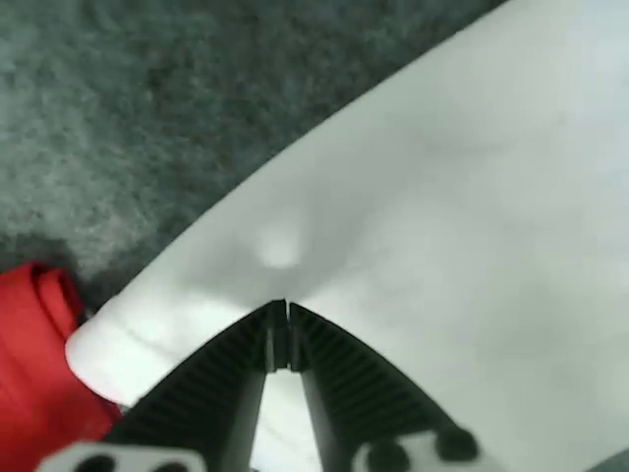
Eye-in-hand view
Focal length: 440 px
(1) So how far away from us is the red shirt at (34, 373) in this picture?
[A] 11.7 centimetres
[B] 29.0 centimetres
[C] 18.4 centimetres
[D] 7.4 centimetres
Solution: A
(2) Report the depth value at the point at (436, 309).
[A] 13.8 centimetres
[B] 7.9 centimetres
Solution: A
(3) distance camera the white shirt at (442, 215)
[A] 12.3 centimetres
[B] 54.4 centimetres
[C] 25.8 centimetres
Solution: A
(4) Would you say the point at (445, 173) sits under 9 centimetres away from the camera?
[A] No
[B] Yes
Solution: A
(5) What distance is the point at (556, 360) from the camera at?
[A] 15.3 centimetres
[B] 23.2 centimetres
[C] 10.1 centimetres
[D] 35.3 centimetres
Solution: A
